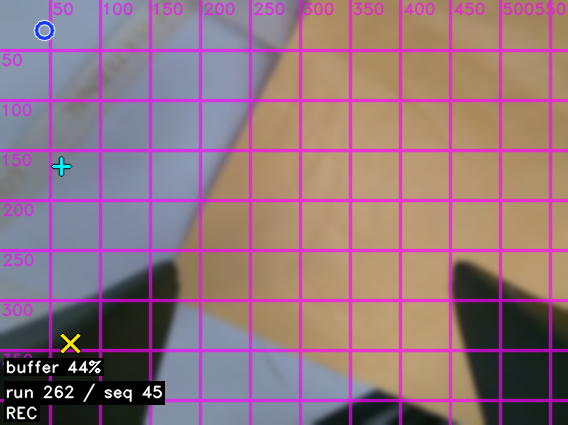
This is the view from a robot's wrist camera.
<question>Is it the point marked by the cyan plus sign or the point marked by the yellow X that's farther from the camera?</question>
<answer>the point marked by the cyan plus sign</answer>
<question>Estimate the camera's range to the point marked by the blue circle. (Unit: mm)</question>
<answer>284 millimetres</answer>
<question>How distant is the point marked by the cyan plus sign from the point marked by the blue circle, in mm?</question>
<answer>80 millimetres</answer>
